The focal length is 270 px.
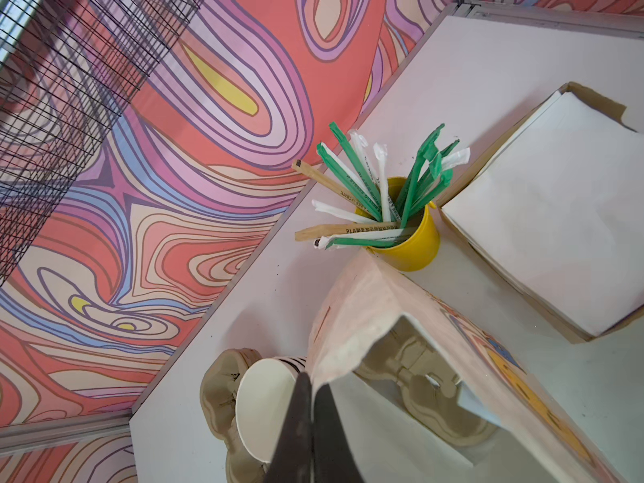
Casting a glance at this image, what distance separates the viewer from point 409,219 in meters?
0.358

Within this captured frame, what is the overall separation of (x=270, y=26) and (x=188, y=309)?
1.812ft

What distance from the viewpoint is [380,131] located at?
0.539 m

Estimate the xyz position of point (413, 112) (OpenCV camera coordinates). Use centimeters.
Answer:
(17.1, -22.7, 51.4)

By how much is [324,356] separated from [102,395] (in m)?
0.774

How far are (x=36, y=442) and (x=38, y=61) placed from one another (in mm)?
681

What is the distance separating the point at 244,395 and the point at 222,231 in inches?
13.14

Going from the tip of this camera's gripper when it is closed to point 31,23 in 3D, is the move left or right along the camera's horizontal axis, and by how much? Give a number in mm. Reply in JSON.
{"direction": "left", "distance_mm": 296}

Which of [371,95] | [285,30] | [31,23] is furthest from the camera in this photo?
[371,95]

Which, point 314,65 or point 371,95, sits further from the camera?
point 371,95

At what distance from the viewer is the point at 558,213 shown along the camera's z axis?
0.328 m

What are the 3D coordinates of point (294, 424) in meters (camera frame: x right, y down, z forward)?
(-0.007, 0.045, 0.071)

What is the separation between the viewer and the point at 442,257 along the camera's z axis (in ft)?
1.356

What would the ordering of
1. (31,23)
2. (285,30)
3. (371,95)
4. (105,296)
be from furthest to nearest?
(371,95) → (105,296) → (285,30) → (31,23)

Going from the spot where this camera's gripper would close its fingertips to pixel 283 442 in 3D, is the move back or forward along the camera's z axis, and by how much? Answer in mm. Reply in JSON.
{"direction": "back", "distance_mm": 30}

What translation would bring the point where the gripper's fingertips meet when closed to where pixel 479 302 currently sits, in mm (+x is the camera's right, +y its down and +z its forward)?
(214, 27, 277)

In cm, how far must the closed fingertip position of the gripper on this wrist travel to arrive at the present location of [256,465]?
40.5

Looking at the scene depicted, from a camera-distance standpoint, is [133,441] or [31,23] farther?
[133,441]

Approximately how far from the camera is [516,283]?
33.4 cm

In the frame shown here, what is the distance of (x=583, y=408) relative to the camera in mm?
299

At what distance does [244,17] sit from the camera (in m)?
0.387

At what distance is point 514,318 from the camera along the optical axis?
350 millimetres

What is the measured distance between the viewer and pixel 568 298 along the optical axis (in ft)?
0.978

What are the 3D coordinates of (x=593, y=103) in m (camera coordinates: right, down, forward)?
(0.323, -0.154, 0.336)

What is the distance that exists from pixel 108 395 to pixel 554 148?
0.941 meters

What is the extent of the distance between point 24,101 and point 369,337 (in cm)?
45.5
